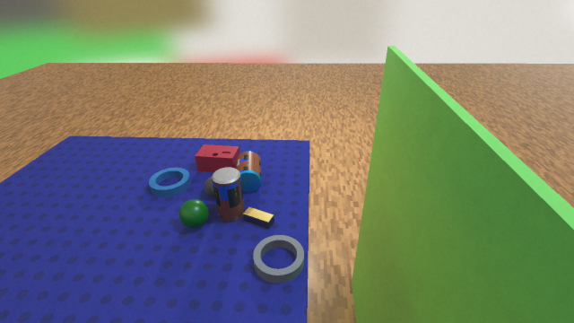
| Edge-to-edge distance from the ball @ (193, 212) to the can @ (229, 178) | 2.2 centimetres |
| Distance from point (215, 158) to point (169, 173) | 14.4 centimetres |
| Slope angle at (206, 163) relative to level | 90° |
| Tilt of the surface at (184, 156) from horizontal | 0° |
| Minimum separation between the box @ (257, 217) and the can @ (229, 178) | 0.9 centimetres |
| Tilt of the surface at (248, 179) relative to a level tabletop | 90° |
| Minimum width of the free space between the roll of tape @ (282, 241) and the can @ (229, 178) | 10.9 centimetres |
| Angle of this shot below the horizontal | 32° |
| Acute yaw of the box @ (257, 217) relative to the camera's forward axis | 63° |
